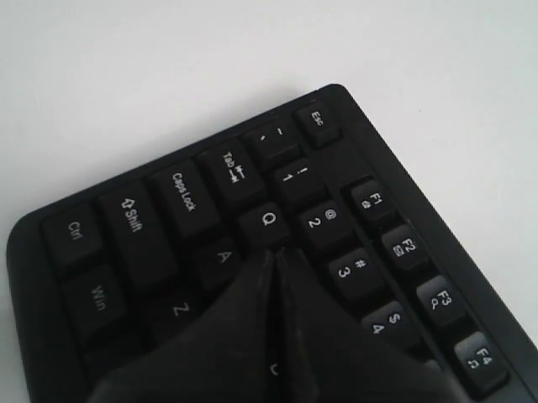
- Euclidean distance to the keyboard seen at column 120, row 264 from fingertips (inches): 2.1
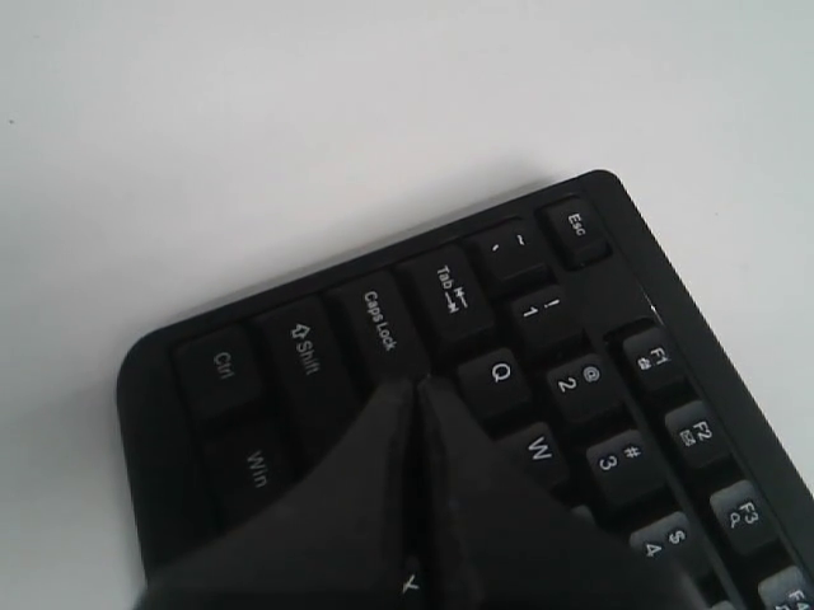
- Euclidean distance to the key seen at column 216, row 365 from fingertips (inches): 2.2
